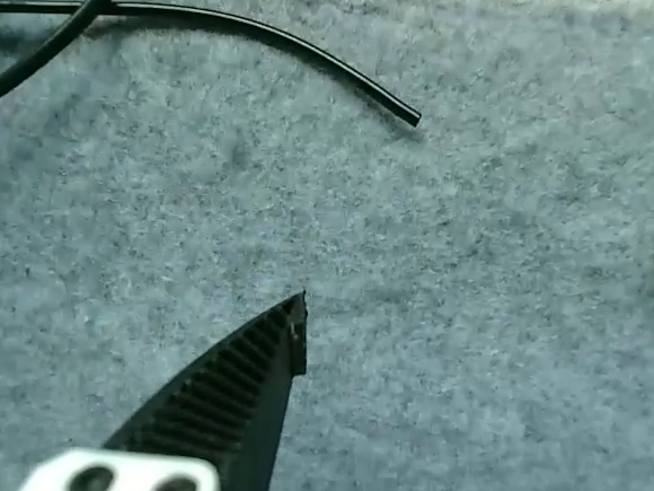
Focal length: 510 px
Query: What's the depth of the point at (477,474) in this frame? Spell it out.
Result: one hundred sixty-four millimetres
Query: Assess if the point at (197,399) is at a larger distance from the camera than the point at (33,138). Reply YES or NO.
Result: NO
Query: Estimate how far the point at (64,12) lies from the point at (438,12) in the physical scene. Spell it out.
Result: one hundred eight millimetres
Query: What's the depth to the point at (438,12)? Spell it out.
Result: one hundred forty-six millimetres
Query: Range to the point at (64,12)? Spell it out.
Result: one hundred forty-nine millimetres
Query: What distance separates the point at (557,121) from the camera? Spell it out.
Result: one hundred forty-six millimetres
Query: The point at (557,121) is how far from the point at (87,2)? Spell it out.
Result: one hundred thirty-five millimetres
